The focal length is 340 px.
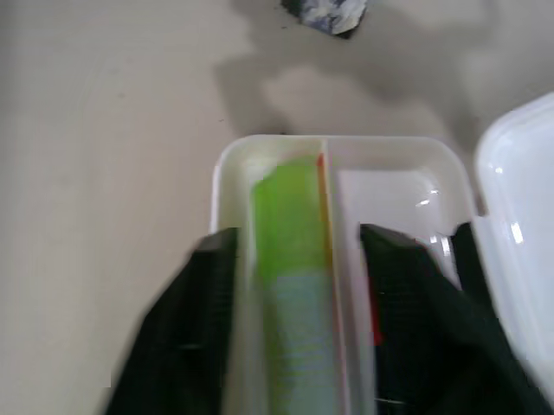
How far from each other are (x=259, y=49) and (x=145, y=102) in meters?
0.062

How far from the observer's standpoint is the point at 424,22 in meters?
0.184

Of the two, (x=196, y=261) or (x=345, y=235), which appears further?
(x=345, y=235)

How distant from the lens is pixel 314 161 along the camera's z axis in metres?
0.131

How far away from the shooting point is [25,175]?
0.441 feet

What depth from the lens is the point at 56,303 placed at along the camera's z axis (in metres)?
0.117

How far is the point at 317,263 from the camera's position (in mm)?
118

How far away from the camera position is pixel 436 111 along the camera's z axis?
0.162 metres

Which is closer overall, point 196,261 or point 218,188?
point 196,261

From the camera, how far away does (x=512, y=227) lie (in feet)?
0.372

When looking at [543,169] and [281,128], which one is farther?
[281,128]

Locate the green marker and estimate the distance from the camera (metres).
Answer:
(290, 225), 0.122 metres

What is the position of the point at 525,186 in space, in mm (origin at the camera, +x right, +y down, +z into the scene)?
(85, -7, 113)

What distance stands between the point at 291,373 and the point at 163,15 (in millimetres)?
176

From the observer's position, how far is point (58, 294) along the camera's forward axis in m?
0.118

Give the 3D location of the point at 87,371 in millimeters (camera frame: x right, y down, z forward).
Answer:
(-60, 54, 110)

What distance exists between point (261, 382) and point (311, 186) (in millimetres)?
69

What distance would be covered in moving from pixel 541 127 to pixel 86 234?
163mm
